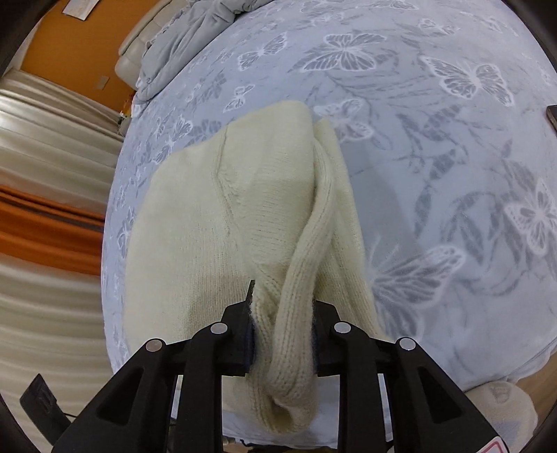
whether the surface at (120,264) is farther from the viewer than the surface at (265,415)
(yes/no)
yes
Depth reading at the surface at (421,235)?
135 mm.
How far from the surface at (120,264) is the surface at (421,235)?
That's roughly 603 mm.
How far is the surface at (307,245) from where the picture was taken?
102 mm.
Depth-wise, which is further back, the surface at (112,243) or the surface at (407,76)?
The farther one is the surface at (112,243).
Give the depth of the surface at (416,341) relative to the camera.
I'd say 117 mm.
